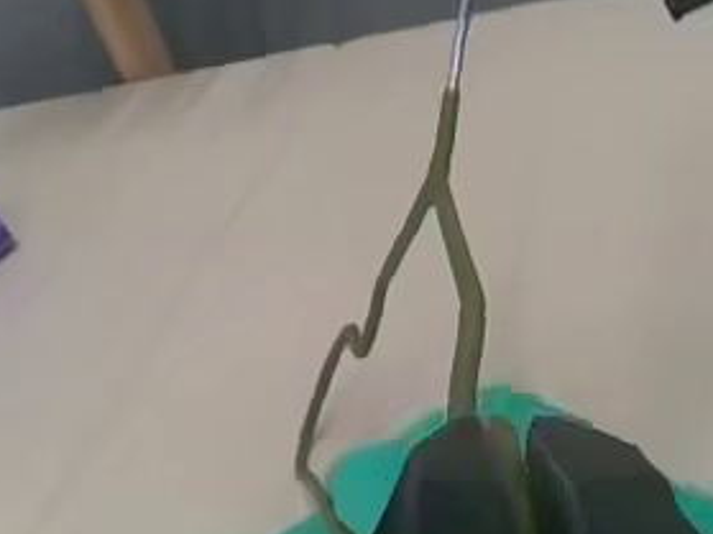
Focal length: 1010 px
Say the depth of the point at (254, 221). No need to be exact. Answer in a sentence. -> From where the picture was taken, the point at (254, 221) is about 49 cm away.
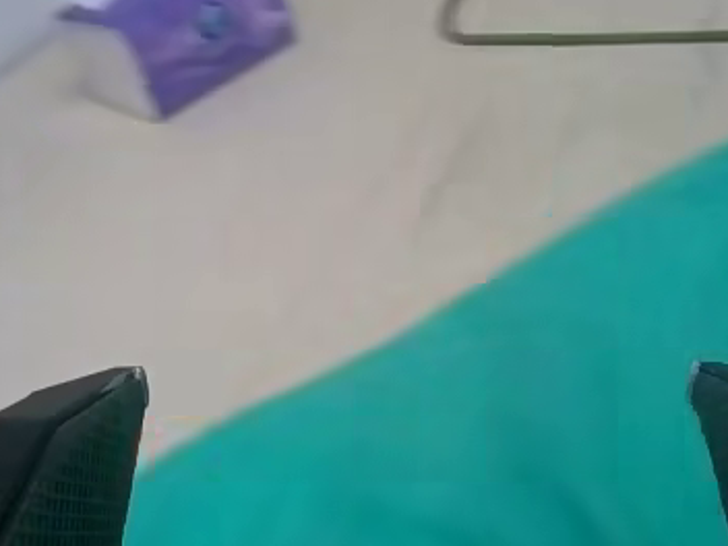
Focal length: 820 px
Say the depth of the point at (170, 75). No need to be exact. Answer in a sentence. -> From where the picture was taken, the point at (170, 75) is about 50 cm away.
